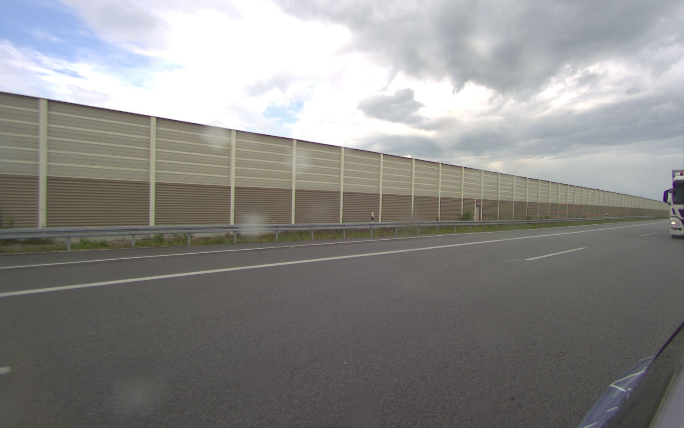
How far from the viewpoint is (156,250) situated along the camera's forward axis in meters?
12.3

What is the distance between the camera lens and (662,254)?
1194 centimetres

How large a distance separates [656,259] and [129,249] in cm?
1717

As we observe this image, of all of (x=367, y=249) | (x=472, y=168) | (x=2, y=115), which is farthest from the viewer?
(x=472, y=168)

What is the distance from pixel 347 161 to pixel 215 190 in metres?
9.77

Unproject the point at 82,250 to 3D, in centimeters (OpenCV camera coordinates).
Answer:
(-876, 134, 1215)

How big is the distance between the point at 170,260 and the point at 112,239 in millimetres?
7897

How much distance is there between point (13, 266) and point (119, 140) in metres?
8.70

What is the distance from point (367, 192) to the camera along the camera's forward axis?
85.8ft

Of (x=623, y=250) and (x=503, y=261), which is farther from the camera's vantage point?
(x=623, y=250)

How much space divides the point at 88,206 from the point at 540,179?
50.4 metres

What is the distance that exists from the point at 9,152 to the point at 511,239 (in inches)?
864

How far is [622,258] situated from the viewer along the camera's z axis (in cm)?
1075

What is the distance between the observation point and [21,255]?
10756mm

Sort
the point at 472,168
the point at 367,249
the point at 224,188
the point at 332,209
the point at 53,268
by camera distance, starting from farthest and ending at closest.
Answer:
the point at 472,168 > the point at 332,209 > the point at 224,188 > the point at 367,249 > the point at 53,268

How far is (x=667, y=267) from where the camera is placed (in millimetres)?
9238

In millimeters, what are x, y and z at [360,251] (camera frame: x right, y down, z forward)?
(796, 1382, 12227)

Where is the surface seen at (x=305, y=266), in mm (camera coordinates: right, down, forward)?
(-826, 1397, 9057)

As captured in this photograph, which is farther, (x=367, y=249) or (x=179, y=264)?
(x=367, y=249)

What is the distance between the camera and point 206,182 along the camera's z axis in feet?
61.1

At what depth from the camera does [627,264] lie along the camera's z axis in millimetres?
9683

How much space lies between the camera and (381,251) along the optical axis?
1248 centimetres

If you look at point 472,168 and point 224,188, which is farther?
point 472,168
